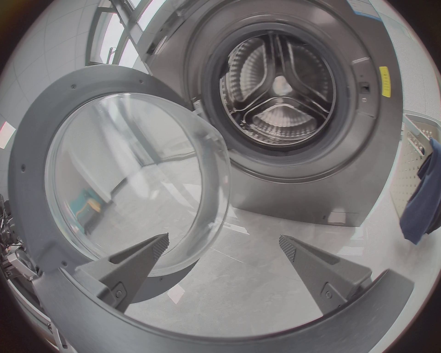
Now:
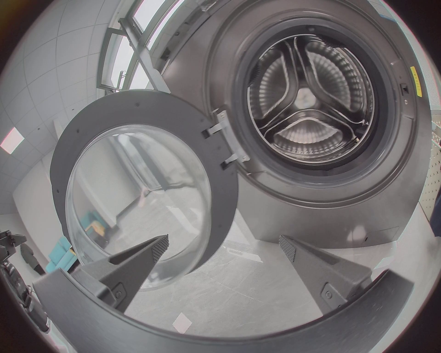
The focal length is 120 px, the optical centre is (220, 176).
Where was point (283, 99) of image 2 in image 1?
[260, 85]
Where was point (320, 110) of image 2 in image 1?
[294, 98]
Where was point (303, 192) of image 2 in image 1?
[262, 168]
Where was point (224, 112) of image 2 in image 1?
[199, 101]
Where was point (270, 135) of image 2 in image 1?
[249, 117]
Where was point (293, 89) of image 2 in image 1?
[270, 77]
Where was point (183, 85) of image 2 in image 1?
[167, 76]
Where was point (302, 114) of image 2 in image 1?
[278, 100]
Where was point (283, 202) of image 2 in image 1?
[248, 175]
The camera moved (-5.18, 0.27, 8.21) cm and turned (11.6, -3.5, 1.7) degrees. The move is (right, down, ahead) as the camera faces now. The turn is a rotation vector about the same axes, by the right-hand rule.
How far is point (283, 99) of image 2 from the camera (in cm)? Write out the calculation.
Match in image 1: (260, 85)
Lens distortion: too large to triangulate
Estimated depth ≈ 37.3 cm
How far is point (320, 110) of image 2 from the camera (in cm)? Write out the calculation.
Match in image 1: (294, 98)
Lens distortion: too large to triangulate
Estimated depth ≈ 31.9 cm
